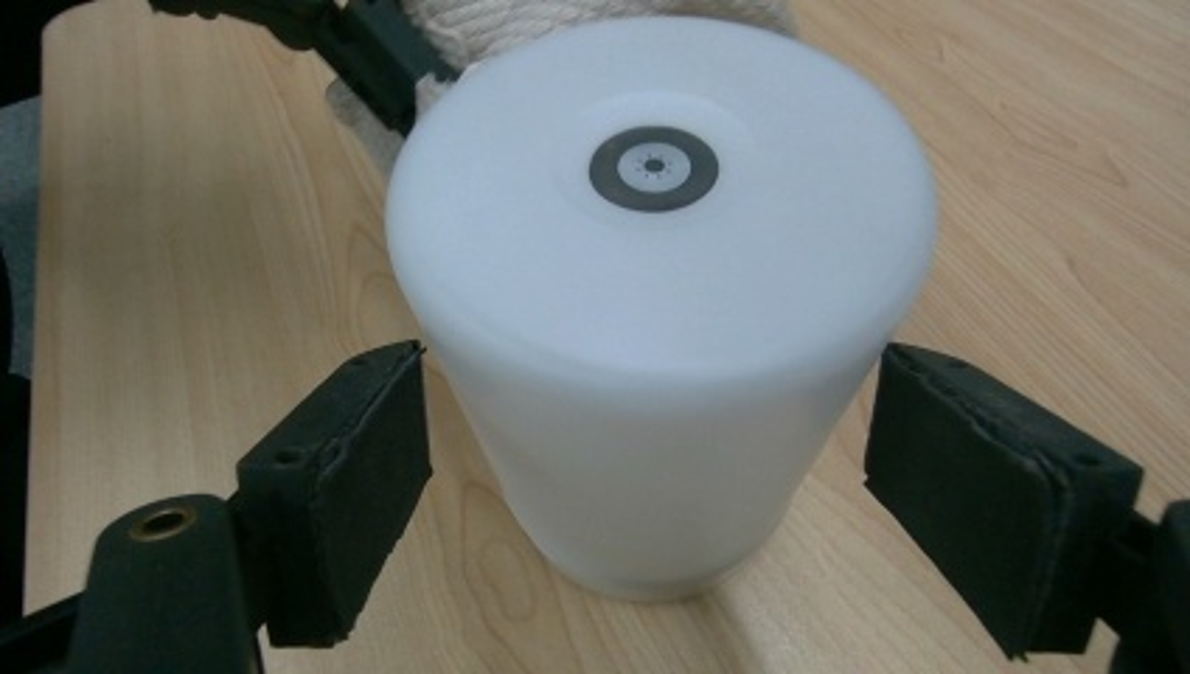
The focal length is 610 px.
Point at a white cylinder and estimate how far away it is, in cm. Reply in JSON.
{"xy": [663, 189], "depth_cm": 7.8}
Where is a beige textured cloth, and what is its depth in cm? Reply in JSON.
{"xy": [472, 29], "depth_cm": 13.2}
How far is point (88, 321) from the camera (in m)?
0.238
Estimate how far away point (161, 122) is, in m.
0.309
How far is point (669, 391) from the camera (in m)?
0.066
